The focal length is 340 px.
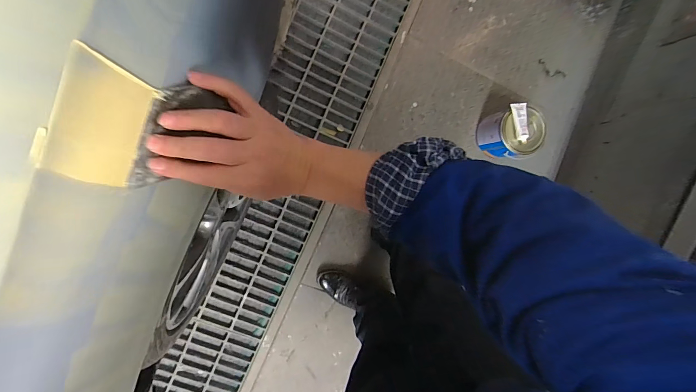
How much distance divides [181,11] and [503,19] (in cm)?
116.3

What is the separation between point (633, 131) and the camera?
0.862 meters

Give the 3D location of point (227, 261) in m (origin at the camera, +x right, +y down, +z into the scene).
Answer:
(-0.382, 0.208, 1.094)

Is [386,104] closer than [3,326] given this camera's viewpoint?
No

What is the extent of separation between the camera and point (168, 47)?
0.880 ft

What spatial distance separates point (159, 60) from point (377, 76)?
3.087ft

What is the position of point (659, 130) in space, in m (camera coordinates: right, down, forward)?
(0.691, -0.145, 0.761)

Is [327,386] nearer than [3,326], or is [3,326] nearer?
[3,326]

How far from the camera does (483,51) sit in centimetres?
113.3

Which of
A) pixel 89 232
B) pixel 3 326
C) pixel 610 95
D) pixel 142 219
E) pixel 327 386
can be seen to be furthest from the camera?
pixel 327 386

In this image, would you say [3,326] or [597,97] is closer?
[3,326]

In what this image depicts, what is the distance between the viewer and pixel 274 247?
3.615 ft

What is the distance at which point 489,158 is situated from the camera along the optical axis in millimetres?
1088

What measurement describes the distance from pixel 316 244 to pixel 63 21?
3.117ft

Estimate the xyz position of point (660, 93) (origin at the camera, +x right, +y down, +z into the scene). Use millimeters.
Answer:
(736, -240, 809)

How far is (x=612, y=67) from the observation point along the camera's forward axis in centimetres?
101.8

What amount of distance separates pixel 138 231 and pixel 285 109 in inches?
32.08

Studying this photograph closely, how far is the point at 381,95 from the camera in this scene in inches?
44.06

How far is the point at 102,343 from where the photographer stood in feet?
1.045

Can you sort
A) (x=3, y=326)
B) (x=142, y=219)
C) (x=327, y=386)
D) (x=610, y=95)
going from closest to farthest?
(x=3, y=326) → (x=142, y=219) → (x=610, y=95) → (x=327, y=386)

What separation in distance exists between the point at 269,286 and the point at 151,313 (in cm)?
75.1

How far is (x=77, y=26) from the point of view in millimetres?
200

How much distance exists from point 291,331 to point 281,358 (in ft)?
0.316
